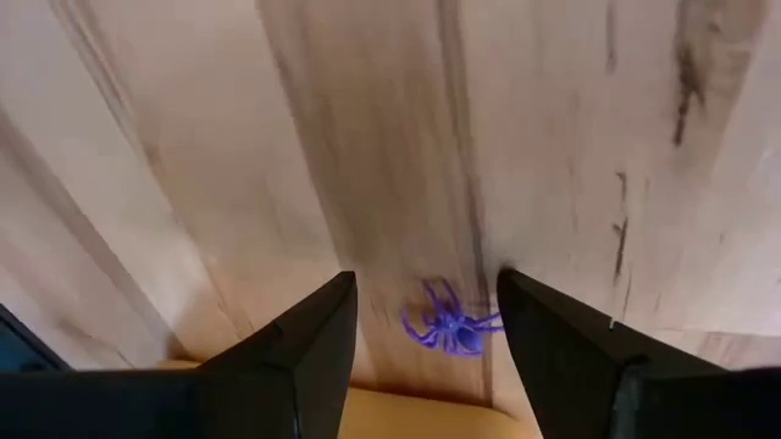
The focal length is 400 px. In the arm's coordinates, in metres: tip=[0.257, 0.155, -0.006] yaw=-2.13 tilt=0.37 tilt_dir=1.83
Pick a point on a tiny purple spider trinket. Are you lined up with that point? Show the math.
Tiny purple spider trinket: at (450, 328)
Where the gripper would land: (438, 278)
Error right in the image ≈ 0.005 m
Error up in the image ≈ -0.019 m
Image right, in the arm's axes = (cos(yaw), sin(yaw)) = (cos(-2.13), sin(-2.13)) = (-0.531, -0.848)
Image up, in the arm's axes = (-sin(yaw), cos(yaw)) = (0.848, -0.531)
Move = error right × image right + error up × image up = 0.005 × (-0.531, -0.848) + (-0.019) × (0.848, -0.531) = (-0.019, 0.006) m
Target = tip + move = (0.257, 0.155) + (-0.019, 0.006) = (0.238, 0.161) m
Length of the move = √((-0.019)² + 0.006²) = 0.01992 m
Lined up (within 0.02 m)? 0.01992 < 0.02, so yes
